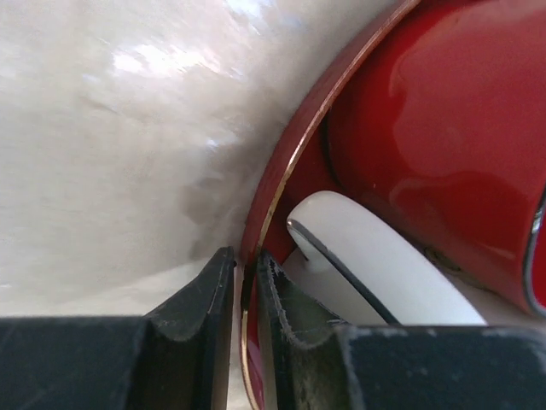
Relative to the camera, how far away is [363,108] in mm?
130

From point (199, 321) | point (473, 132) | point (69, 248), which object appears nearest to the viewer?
point (199, 321)

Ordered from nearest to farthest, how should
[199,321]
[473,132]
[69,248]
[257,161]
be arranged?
[199,321] < [473,132] < [69,248] < [257,161]

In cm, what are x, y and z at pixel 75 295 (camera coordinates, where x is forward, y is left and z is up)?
(13.1, 7.3, -3.4)

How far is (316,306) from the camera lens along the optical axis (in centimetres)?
8.6

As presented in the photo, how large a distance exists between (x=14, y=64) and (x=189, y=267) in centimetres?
9.2

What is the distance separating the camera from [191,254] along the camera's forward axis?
14.9 centimetres

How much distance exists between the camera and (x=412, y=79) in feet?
0.386

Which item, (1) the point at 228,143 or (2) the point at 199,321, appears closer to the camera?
(2) the point at 199,321

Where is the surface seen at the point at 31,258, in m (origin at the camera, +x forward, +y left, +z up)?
(0.119, 0.082, -0.018)

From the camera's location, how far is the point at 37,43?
99mm

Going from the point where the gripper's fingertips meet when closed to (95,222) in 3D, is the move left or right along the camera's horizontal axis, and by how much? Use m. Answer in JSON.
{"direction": "left", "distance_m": 0.050}

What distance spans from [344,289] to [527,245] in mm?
50

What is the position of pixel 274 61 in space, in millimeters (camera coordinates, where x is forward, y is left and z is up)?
(135, 0, 52)

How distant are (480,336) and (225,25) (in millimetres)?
118

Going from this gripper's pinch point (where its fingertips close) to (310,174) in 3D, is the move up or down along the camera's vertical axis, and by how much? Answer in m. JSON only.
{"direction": "up", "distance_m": 0.040}

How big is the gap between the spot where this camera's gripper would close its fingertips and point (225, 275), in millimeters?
38

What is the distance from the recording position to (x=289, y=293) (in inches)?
3.73

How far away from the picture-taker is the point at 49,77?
10.3cm

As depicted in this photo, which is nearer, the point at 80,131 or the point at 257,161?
the point at 80,131

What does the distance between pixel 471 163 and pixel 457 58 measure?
30 millimetres

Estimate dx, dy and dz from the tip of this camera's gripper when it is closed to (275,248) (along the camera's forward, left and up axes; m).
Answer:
(0.007, -0.014, 0.010)

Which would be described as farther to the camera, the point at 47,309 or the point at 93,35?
the point at 47,309

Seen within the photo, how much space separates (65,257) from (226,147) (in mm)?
70

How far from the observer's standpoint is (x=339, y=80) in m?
0.127

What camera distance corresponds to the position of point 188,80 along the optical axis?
0.123m
